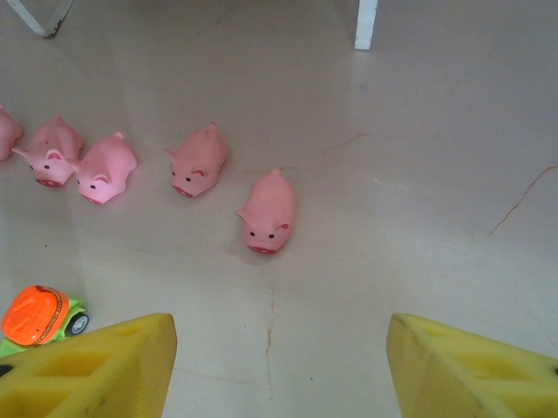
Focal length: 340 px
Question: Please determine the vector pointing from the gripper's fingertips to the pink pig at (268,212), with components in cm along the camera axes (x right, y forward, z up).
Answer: (-0.7, 10.3, 3.1)

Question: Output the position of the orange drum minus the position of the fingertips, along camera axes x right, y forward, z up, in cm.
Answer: (-13.1, 8.6, -2.5)

